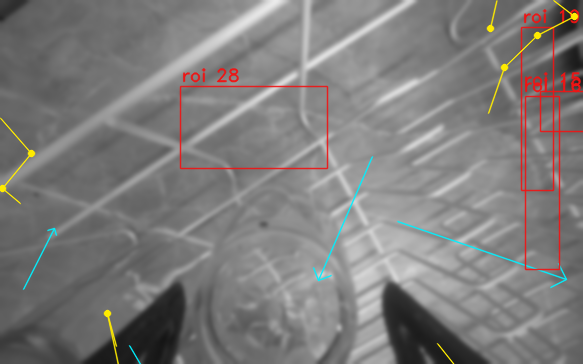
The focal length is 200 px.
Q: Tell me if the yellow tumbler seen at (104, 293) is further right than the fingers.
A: No.
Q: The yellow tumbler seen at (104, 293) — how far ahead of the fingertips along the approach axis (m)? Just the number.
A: 0.011
